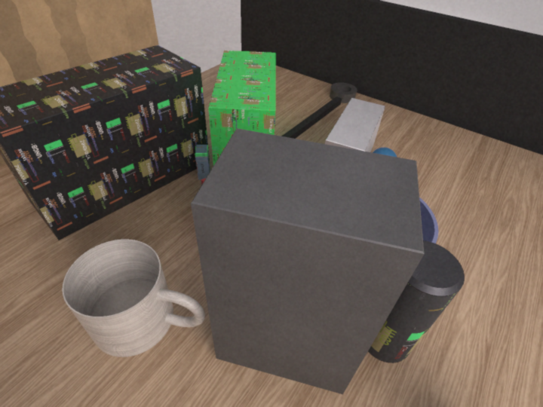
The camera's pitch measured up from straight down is 46 degrees.
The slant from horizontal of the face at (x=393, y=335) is 90 degrees.
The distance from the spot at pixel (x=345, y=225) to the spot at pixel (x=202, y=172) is 371 millimetres.
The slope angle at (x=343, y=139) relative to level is 1 degree.
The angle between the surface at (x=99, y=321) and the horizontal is 89 degrees.
